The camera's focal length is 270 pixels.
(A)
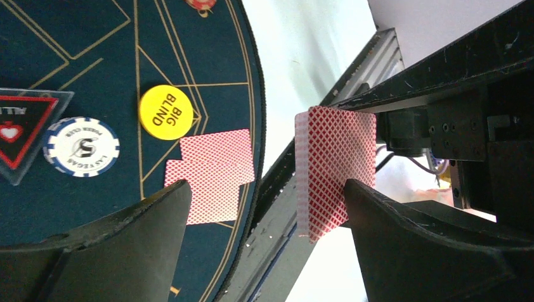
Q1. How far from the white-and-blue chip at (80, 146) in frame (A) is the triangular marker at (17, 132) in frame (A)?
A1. about 3.9 cm

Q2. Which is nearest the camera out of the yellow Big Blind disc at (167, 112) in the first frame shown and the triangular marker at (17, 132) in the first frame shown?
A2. the triangular marker

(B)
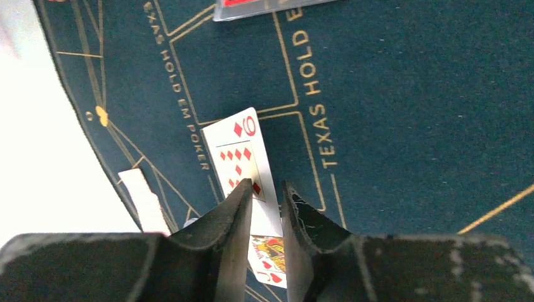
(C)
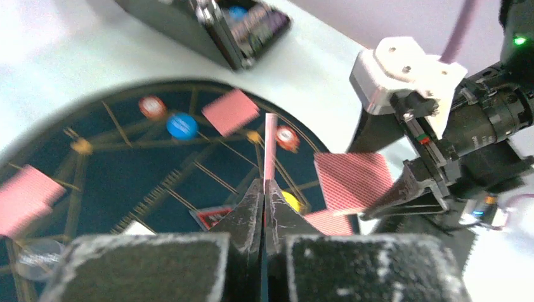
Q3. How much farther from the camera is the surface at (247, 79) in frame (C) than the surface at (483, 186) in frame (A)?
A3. 42.2 cm

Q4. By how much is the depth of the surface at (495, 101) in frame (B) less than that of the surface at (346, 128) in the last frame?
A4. 46.4 cm

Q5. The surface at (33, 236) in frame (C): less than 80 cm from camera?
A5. yes

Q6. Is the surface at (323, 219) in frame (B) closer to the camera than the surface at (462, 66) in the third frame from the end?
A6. yes

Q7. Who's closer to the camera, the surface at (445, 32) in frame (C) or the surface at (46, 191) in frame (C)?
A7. the surface at (46, 191) in frame (C)

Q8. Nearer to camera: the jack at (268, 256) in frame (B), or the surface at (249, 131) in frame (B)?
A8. the surface at (249, 131) in frame (B)

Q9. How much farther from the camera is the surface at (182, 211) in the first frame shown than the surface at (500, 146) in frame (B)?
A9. 3.5 cm

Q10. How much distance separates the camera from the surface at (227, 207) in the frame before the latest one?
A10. about 10.2 cm

